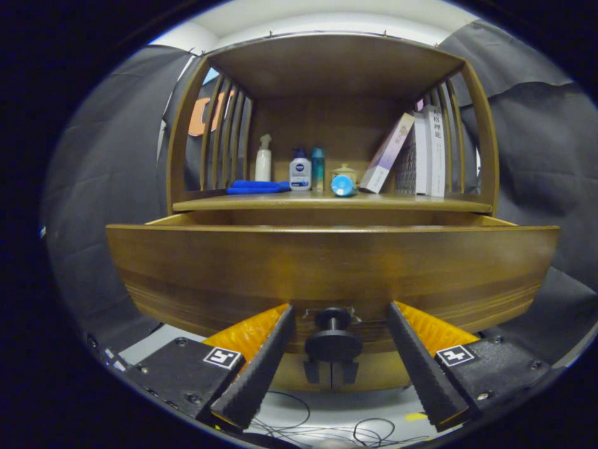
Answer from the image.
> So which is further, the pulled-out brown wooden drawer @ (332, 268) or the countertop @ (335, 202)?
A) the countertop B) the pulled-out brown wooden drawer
A
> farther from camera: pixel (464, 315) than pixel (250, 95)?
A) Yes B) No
B
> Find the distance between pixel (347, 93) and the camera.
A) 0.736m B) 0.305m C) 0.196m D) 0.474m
D
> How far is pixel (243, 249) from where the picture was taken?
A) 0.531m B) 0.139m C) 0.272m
B
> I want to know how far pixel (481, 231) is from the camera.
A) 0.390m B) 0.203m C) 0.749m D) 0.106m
D
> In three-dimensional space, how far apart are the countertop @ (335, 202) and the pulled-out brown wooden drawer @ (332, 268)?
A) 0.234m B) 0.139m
B
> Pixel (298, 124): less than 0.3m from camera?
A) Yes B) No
B
